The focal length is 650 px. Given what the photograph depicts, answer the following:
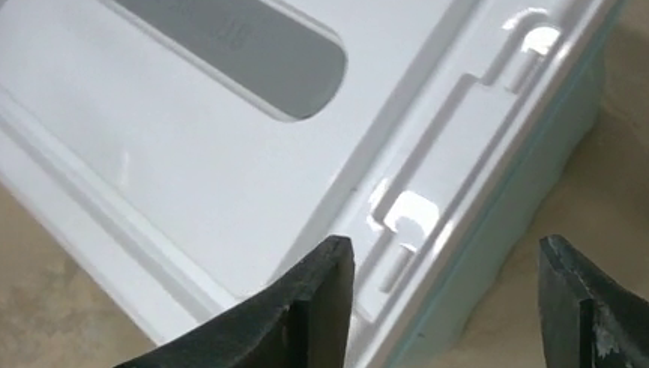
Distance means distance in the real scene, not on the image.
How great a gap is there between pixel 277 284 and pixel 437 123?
110 mm

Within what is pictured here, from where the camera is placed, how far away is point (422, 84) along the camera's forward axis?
0.210 meters

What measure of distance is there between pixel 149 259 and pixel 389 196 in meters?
0.094

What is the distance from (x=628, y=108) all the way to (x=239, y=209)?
21.7 centimetres

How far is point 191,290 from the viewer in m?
0.235

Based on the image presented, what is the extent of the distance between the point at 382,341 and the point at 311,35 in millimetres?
109

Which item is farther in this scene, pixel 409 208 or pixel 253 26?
pixel 253 26

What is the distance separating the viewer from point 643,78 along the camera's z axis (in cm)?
32.4

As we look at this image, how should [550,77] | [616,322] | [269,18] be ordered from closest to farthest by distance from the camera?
[616,322] → [550,77] → [269,18]

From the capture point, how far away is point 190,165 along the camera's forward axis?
0.248m

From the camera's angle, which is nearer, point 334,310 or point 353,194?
point 334,310

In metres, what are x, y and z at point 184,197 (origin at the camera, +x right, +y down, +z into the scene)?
(-0.049, 0.005, 0.246)

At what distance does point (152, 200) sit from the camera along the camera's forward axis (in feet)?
0.829

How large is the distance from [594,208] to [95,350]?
1.111 feet

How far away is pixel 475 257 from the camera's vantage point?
27.6 cm

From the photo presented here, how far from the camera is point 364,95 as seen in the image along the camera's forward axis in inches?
8.60

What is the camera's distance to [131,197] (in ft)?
0.845

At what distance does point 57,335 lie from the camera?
0.487 metres

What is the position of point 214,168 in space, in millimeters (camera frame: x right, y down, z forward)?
(-38, -5, 242)

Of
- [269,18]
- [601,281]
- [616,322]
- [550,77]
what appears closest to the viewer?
[616,322]

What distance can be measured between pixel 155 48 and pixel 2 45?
0.088 metres

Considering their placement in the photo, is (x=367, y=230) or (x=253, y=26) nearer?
(x=367, y=230)

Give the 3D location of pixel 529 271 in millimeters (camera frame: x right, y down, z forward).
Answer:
(108, 46, 332)
